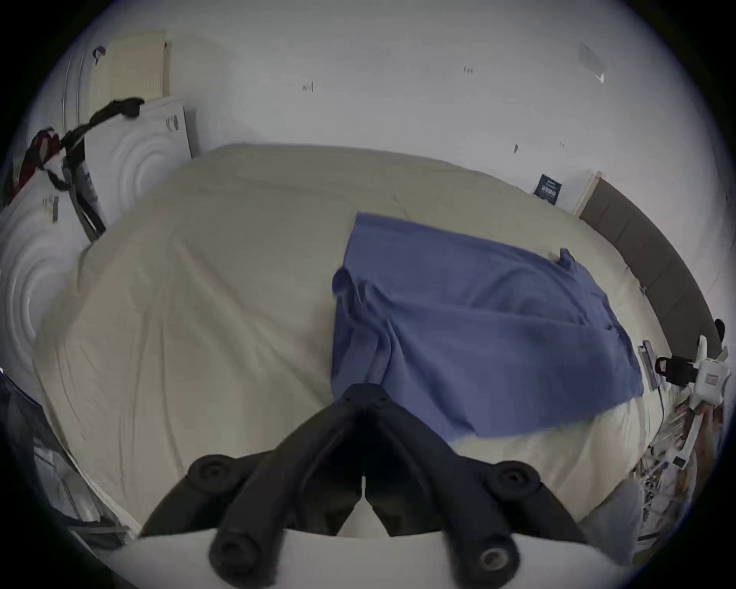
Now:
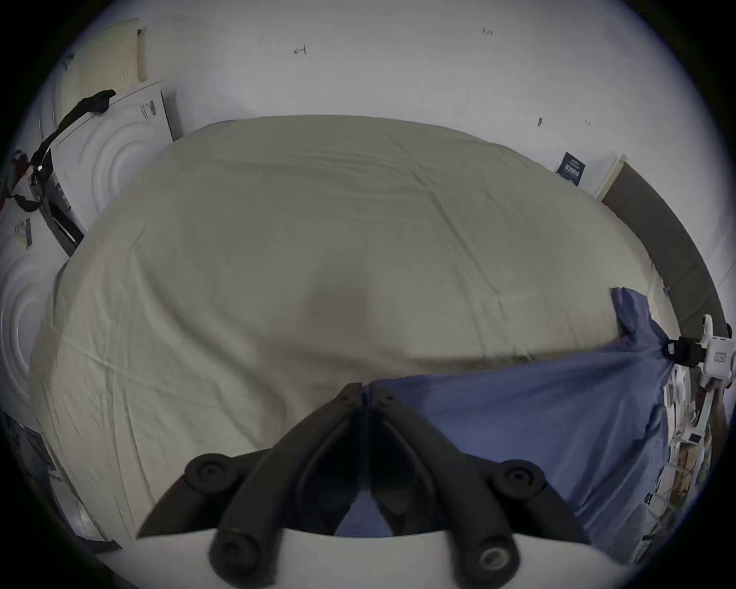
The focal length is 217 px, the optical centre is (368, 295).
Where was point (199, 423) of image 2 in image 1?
[229, 341]
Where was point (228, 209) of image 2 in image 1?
[256, 212]
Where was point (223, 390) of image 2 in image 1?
[253, 317]
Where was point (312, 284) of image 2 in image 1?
[319, 258]
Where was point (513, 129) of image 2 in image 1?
[491, 157]
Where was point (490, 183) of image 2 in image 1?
[457, 201]
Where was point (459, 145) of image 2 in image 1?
[438, 173]
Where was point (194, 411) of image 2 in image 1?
[226, 333]
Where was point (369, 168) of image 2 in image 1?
[360, 190]
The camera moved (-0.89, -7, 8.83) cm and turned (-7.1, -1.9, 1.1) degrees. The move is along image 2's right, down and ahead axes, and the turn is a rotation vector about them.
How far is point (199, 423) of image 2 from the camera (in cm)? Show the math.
Match in image 1: (229, 341)
Lens distortion: too large to triangulate
Depth: about 11.0 cm
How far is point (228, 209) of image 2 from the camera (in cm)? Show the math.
Match in image 1: (256, 212)
Lens distortion: too large to triangulate
Depth: about 22.5 cm
